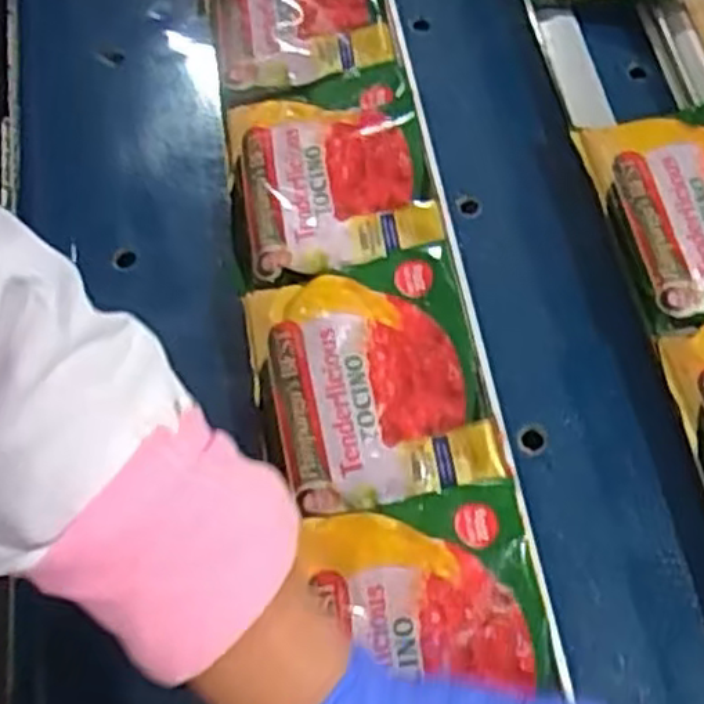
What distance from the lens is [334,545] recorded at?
48.0 cm

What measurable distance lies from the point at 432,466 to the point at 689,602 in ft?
0.493

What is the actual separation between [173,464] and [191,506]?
17 mm

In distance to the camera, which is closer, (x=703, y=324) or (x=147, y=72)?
(x=703, y=324)

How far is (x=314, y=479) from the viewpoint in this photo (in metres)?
0.500

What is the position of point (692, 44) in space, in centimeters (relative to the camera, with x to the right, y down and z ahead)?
(23.4, -21.1, 61.1)

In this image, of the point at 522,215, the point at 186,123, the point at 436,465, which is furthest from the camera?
the point at 186,123

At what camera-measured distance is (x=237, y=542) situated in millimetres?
349

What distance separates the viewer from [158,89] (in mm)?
641

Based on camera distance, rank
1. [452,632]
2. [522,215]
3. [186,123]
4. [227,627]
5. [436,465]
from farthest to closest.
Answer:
1. [186,123]
2. [522,215]
3. [436,465]
4. [452,632]
5. [227,627]

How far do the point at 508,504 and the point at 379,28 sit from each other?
12.75 inches

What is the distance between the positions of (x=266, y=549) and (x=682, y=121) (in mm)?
395

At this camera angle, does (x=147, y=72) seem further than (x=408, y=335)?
Yes

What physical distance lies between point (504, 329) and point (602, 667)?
0.616ft

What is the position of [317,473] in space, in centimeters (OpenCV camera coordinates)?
(-1.8, 6.4, 50.0)

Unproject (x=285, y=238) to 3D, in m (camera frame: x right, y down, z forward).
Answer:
(-0.039, -0.068, 0.547)

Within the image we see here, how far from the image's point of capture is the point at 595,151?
0.569 metres

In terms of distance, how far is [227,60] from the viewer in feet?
2.007

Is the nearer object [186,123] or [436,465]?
[436,465]

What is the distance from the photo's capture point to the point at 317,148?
1.851 ft

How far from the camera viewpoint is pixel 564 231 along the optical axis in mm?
555

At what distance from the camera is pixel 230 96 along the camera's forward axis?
0.609 m

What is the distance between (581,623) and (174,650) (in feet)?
0.753
